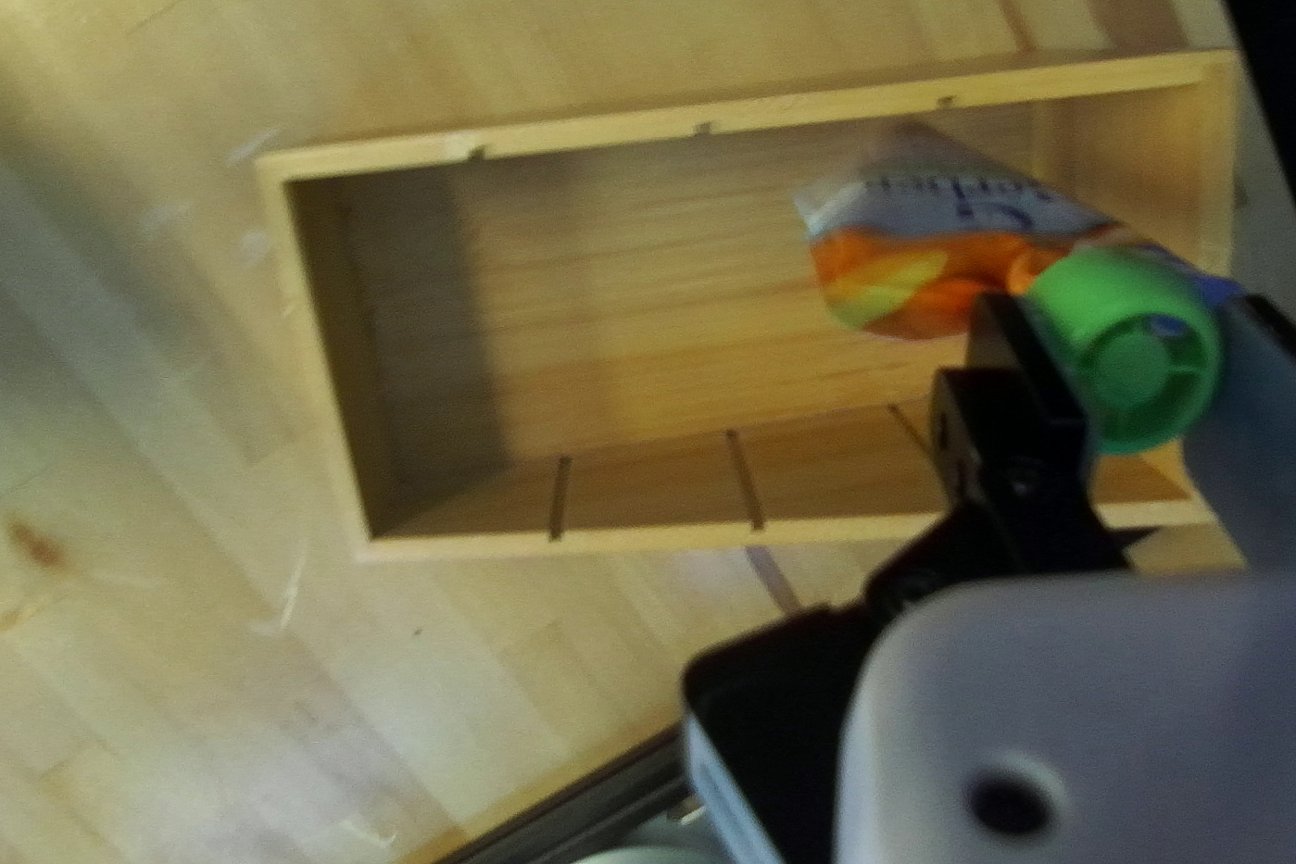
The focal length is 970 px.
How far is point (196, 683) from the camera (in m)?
0.370
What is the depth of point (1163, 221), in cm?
26.6
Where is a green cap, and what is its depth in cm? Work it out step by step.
Pixel: (1131, 334)
Edges: (1088, 248), (1182, 433)
Apparent span = √((1182 − 1088)² + (433 − 248)²) = 208 px
Actual span ≈ 3.3 cm
Distance from the camera = focal length × actual span / apparent span = 970 × 3.3 / 208 = 15.4 cm
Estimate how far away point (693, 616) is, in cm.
38.9
